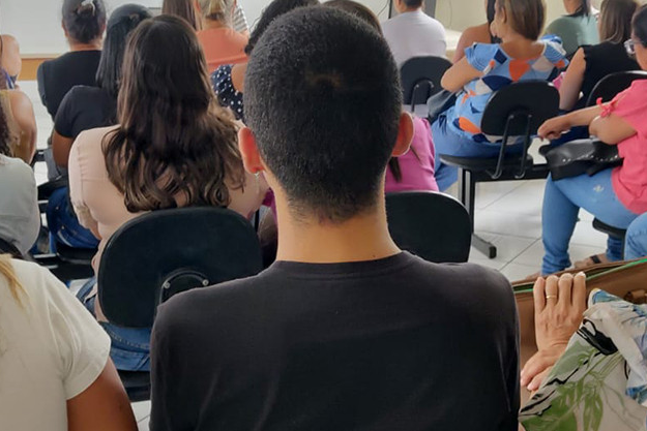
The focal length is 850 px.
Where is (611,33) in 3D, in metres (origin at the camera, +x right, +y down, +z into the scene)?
(1.42, -0.90, 4.30)

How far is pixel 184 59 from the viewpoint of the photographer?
199 centimetres

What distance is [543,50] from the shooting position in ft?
12.4

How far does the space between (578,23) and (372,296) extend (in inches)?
182

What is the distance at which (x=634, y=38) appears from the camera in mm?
2901

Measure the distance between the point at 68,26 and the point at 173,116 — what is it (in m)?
1.95

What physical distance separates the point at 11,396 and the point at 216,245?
902mm

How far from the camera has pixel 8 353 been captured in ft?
2.87

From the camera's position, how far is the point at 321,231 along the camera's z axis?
0.98m

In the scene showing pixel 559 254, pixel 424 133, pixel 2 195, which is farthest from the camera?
pixel 559 254

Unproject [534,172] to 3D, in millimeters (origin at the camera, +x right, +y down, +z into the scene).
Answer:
(896, -183, 3672)

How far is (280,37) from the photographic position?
102cm

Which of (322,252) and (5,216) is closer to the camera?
(322,252)

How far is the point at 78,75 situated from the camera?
11.7 feet

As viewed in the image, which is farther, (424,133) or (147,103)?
(424,133)

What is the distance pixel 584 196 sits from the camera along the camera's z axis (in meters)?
3.12

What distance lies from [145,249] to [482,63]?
235 cm

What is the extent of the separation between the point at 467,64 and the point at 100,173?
7.13 ft

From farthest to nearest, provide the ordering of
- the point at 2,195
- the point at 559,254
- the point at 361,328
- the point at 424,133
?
1. the point at 559,254
2. the point at 424,133
3. the point at 2,195
4. the point at 361,328

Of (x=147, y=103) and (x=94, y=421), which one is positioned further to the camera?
(x=147, y=103)

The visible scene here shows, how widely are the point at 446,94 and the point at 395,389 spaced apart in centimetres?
318

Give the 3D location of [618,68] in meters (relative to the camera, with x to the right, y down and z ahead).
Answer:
(1.35, -0.67, 4.00)

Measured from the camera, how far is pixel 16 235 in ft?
6.24
